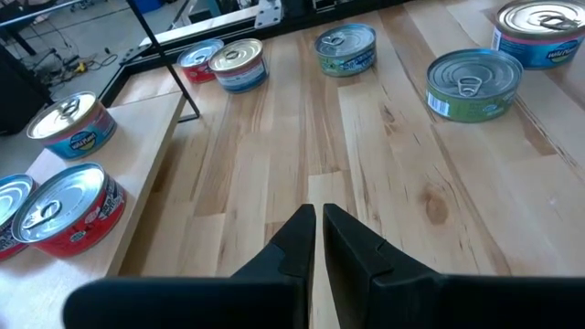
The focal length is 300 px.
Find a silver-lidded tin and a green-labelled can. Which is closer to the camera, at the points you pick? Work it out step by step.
Silver-lidded tin: at (345, 44), depth ≈ 40.3 cm
Green-labelled can: at (473, 76), depth ≈ 29.7 cm
Depths: 29.7 < 40.3
Closer to the camera: green-labelled can
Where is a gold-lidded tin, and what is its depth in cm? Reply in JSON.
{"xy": [71, 126], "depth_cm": 33.4}
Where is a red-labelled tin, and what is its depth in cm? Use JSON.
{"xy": [68, 215], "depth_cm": 25.0}
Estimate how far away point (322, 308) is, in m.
0.22
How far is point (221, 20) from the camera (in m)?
0.64
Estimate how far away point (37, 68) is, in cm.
340.3
